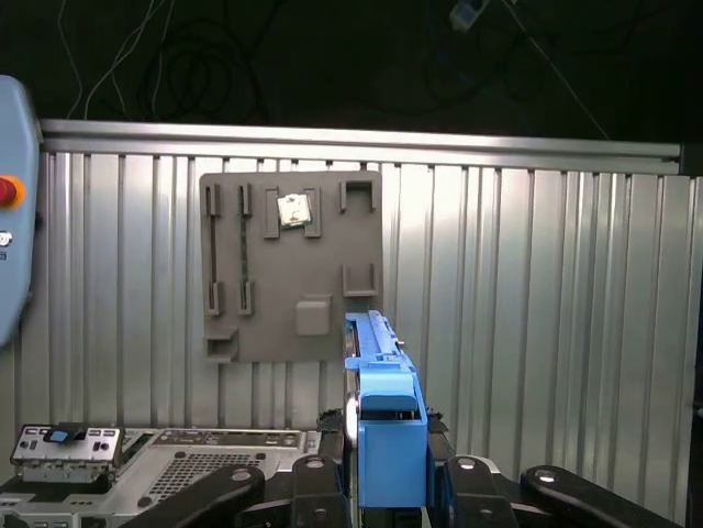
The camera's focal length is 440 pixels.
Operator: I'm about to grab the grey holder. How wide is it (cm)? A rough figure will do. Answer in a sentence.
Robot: I'd put it at 20 cm.
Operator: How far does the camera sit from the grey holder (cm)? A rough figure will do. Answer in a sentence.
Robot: It's 50 cm away.
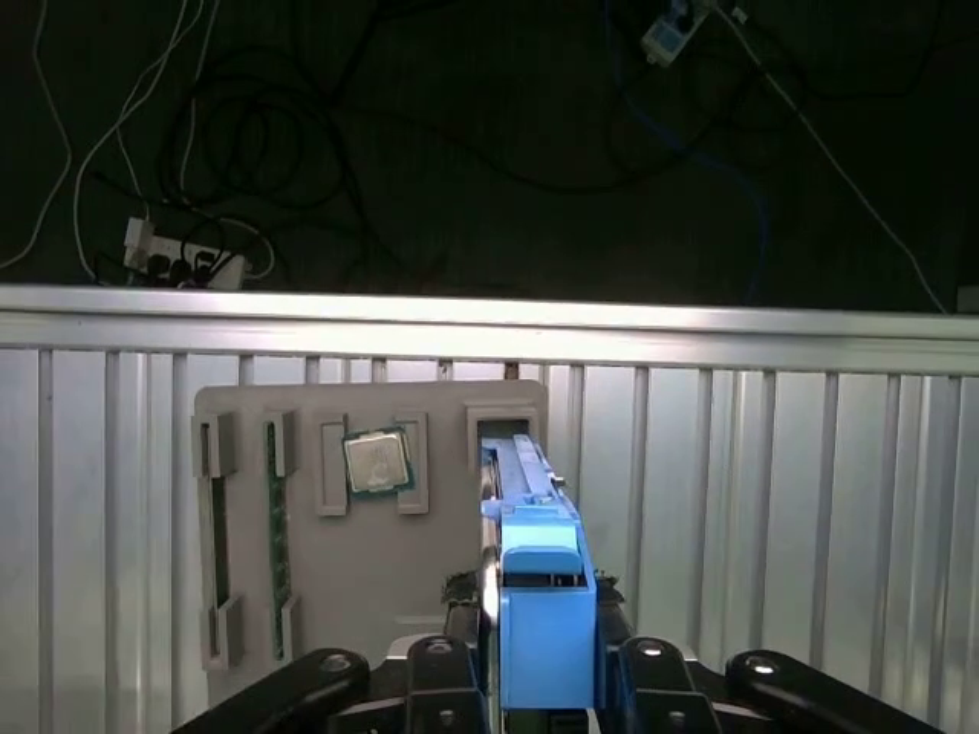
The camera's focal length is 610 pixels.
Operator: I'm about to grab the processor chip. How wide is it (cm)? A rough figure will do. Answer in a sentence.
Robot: I'd put it at 3 cm.
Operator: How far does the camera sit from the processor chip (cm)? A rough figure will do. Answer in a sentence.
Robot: It's 35 cm away.
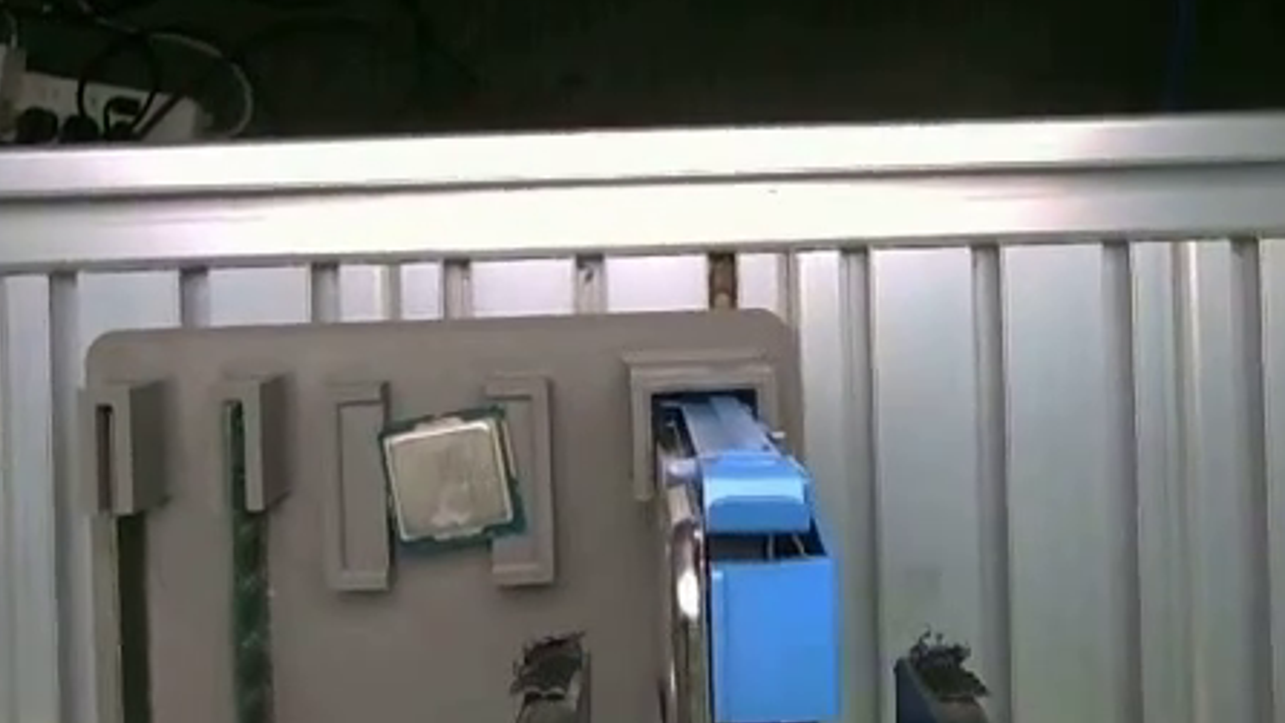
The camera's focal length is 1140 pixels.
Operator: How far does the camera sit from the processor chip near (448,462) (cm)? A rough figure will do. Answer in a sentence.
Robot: It's 32 cm away.
